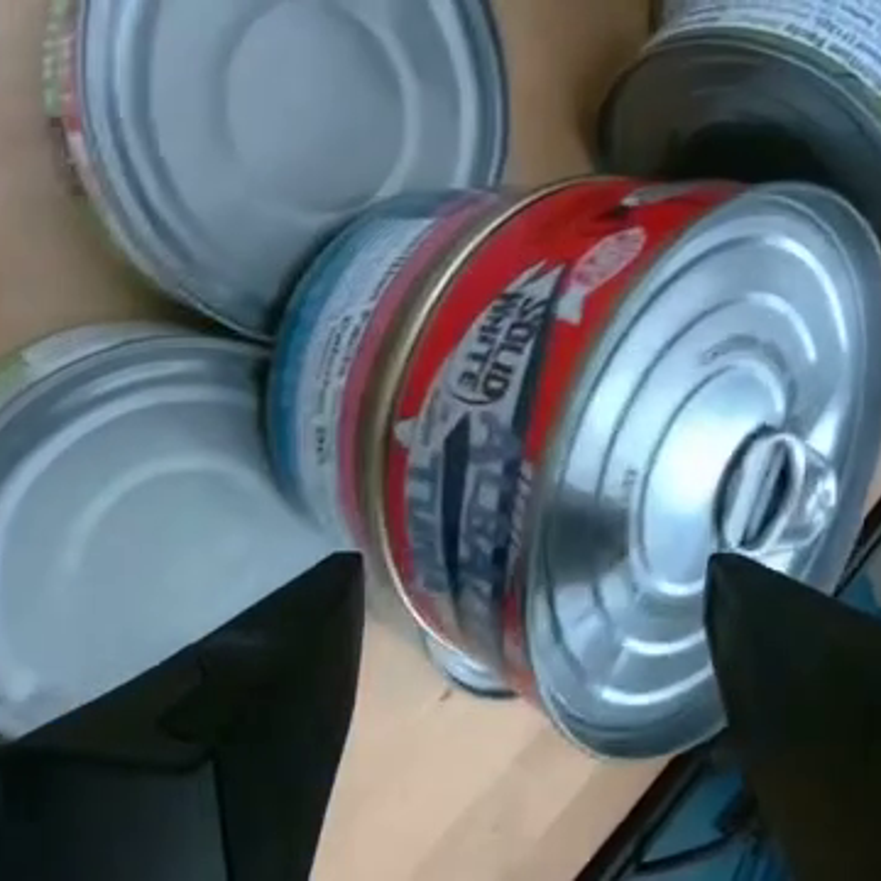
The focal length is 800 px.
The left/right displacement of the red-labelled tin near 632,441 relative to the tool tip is 1.6cm right.
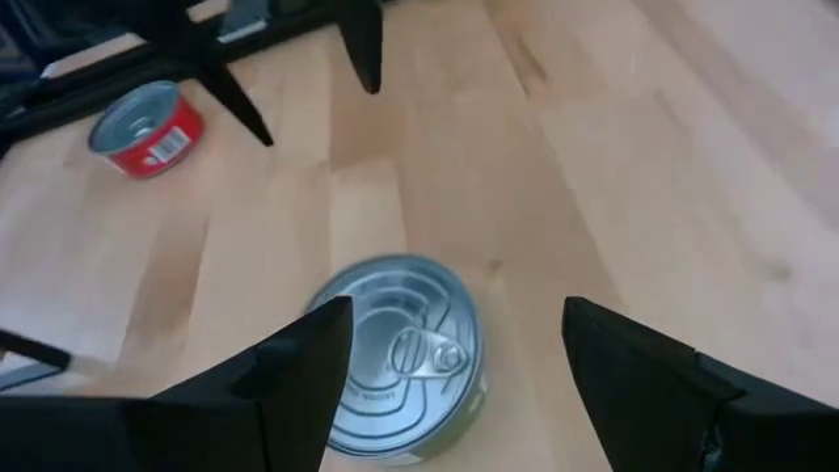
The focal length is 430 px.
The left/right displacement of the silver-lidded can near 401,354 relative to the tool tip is 1.9cm left.
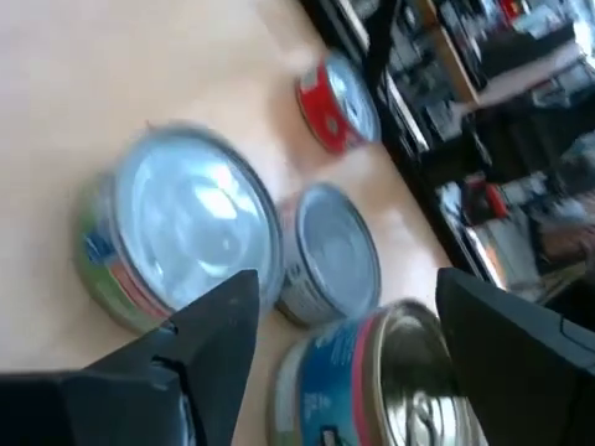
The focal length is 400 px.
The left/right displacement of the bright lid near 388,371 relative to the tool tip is 2.1cm right.
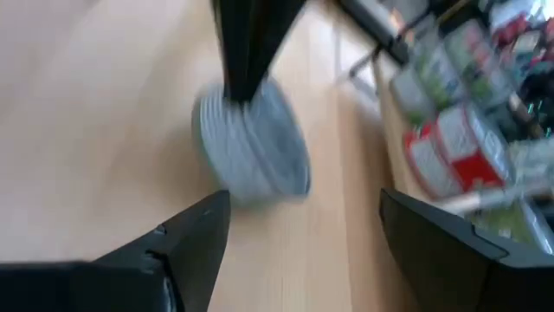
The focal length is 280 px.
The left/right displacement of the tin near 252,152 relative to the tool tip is 2.3cm left.
